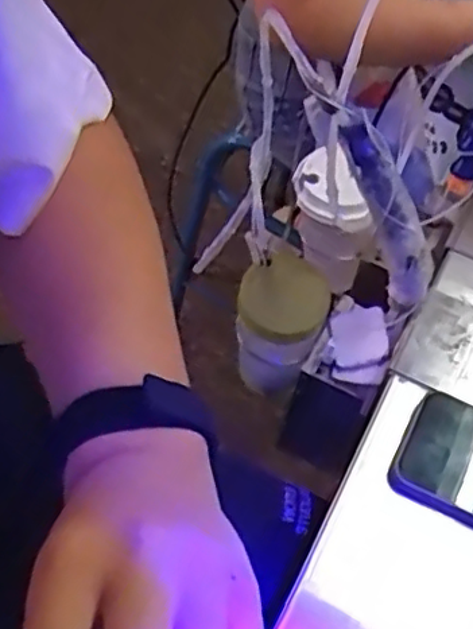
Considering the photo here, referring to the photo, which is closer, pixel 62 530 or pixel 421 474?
pixel 62 530

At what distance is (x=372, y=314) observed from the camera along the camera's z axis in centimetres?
63.8

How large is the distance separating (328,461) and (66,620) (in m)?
0.482

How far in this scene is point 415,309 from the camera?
58.4 centimetres

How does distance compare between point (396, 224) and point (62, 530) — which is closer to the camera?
point (62, 530)

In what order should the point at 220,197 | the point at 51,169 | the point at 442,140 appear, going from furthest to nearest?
the point at 220,197 → the point at 442,140 → the point at 51,169

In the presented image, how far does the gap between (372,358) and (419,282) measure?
0.075m

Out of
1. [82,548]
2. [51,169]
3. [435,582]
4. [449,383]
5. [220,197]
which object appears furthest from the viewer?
[220,197]

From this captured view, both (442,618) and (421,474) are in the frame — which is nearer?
(421,474)

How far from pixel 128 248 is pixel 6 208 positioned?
0.062 metres

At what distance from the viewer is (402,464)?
498 mm

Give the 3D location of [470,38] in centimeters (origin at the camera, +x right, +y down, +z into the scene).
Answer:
(18.3, -21.5, 58.2)

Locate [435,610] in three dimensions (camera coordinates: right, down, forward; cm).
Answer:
(16.6, 24.7, 62.1)

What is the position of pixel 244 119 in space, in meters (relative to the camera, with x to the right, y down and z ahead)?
(0.011, -0.262, 1.017)

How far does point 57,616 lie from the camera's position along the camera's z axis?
23.0cm

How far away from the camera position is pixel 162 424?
12.87 inches

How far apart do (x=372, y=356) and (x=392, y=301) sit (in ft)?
0.156

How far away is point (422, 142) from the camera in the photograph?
799mm

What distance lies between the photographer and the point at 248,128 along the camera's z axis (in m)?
1.021

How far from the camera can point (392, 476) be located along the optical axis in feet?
1.640

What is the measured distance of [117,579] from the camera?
23.2 cm

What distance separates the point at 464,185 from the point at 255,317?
0.223m

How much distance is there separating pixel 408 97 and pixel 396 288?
0.304 metres
